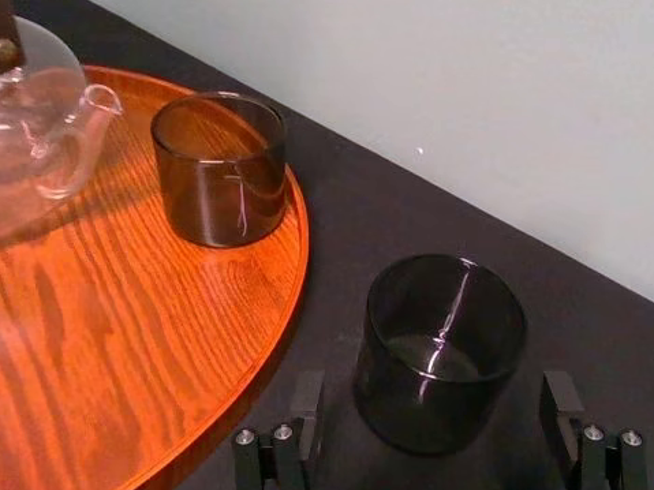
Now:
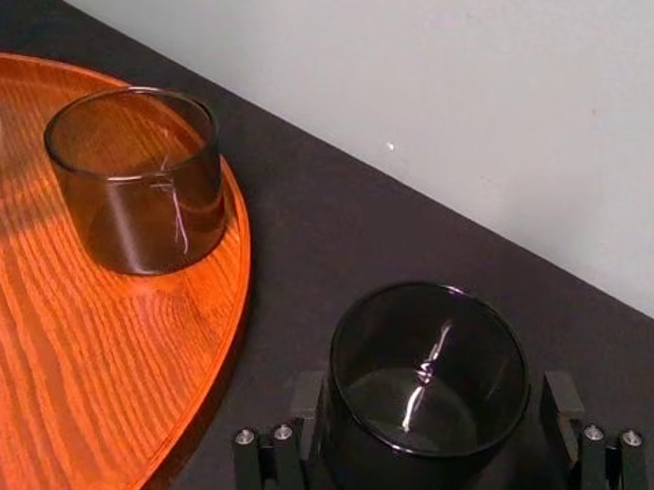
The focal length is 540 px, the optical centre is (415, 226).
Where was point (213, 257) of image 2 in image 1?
[275, 236]
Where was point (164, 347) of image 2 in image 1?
[240, 304]
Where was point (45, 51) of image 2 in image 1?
[120, 66]
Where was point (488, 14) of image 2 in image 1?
[509, 37]
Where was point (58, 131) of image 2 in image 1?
[161, 123]
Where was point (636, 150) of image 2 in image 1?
[634, 152]
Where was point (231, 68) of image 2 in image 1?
[282, 83]
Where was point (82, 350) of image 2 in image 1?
[174, 303]
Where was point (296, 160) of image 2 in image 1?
[339, 161]
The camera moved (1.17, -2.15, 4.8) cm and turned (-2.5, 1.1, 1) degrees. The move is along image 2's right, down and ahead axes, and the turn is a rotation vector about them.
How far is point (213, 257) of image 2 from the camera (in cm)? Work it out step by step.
Same point in image 1: (275, 236)
Lens distortion: small
With the camera's turn undone = (275, 236) rotated by (2.5, -1.1, -1) degrees = (264, 215)
Disparity in x = 264 - 213 = 51 px
Pixels from centre = 264 - 415 = -151 px
Depth = (focal length · move right - pixels from centre · move ahead) / disparity = (540 · 1.17 - (-151) · 4.8) / 51 = (631.8 - (-724.8)) / 51 = 1356.6 / 51 = 26.6 cm
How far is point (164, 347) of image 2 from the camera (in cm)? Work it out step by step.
Same point in image 1: (240, 304)
Lens distortion: small
With the camera's turn undone = (240, 304) rotated by (2.5, -1.1, -1) degrees = (231, 284)
Disparity in x = 231 - 164 = 67 px
Pixels from centre = 231 - 415 = -184 px
Depth = (focal length · move right - pixels from centre · move ahead) / disparity = (540 · 1.17 - (-184) · 4.8) / 67 = (631.8 - (-883.2)) / 67 = 1515 / 67 = 22.6 cm
